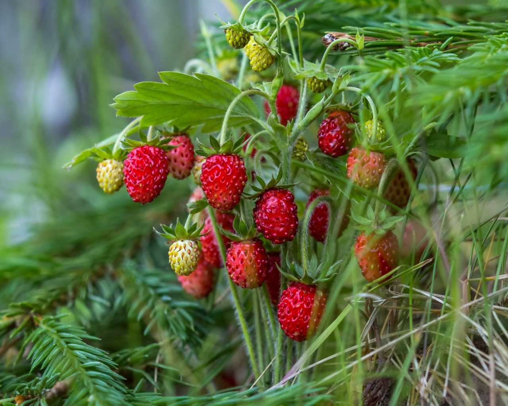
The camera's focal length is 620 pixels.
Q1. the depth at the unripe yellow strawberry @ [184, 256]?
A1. about 0.157m

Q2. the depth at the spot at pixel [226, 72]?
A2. about 0.211m

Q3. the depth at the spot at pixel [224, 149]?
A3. about 0.153m

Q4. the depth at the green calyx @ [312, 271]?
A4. about 0.154m

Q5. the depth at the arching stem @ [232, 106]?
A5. about 0.153m

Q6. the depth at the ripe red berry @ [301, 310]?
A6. about 0.149m

